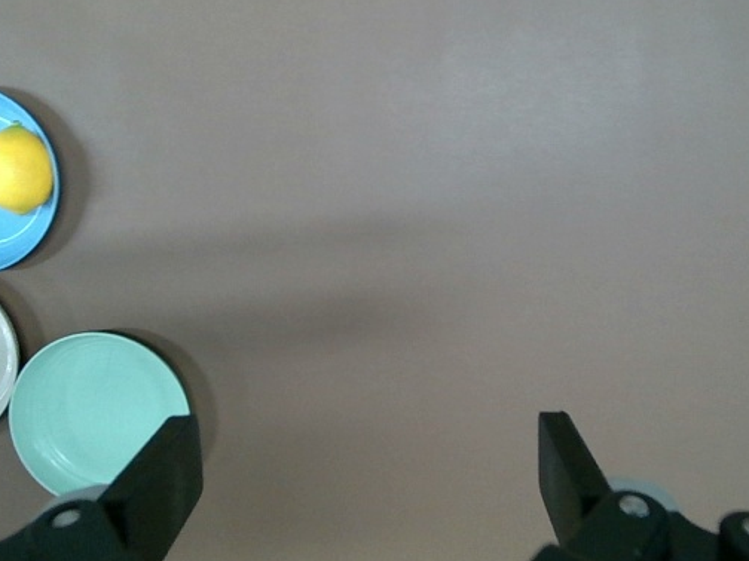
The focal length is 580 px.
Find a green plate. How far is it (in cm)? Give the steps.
Position in the image: (94, 395)
Endpoints: (22, 462), (149, 350)
Size in the image = sqrt((149 - 22)^2 + (462 - 350)^2) = 169 px
Actual size ≈ 19.0 cm
Depth = focal length * actual size / size in the image = 580 * 19.0 / 169 = 65.2 cm
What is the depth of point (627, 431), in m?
0.61
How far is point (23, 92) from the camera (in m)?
0.60
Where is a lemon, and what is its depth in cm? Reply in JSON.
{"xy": [14, 171], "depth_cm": 55.6}
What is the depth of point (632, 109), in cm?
57.5
